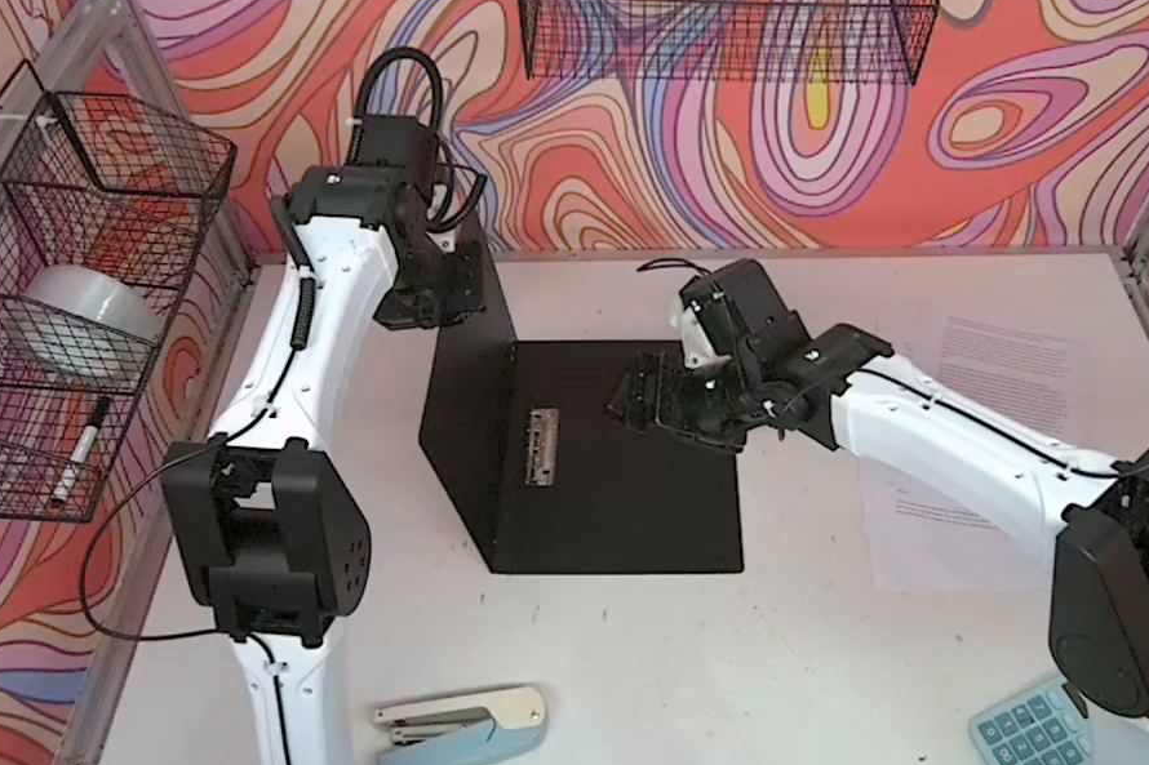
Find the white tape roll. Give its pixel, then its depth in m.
(102, 325), 0.713 m
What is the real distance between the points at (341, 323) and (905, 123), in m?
0.786
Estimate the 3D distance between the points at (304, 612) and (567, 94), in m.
0.713
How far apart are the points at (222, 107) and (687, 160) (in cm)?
54.7
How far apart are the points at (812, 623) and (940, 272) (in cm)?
55.4
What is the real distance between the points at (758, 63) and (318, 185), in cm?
59.2
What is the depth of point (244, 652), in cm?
57.8
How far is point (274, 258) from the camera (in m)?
1.263
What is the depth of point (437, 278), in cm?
80.3
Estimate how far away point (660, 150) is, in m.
1.171
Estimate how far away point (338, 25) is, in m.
1.029
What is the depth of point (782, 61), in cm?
108.8
